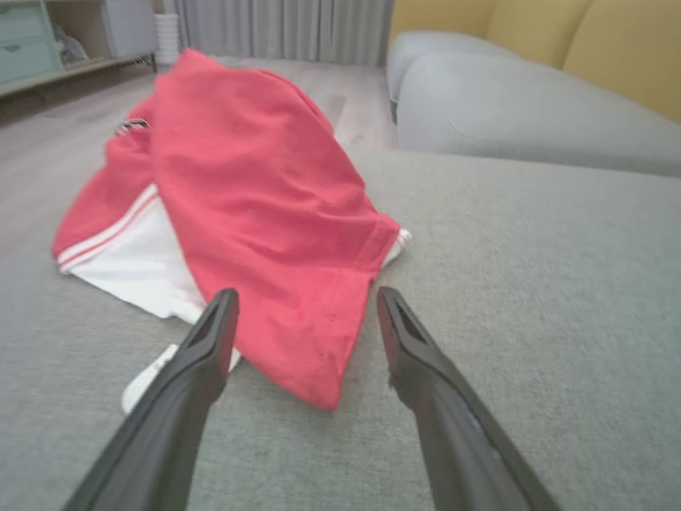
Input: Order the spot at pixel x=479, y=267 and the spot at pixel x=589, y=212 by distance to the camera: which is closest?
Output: spot at pixel x=479, y=267
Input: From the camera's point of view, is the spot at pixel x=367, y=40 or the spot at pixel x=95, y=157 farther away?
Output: spot at pixel x=367, y=40
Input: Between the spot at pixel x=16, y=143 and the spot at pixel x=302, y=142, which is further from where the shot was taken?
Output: spot at pixel x=16, y=143
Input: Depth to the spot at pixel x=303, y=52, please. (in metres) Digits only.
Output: 3.31
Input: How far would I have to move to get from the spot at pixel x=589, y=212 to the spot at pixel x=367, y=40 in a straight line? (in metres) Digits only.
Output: 3.52
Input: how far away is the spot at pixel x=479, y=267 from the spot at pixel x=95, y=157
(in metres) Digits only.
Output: 1.47
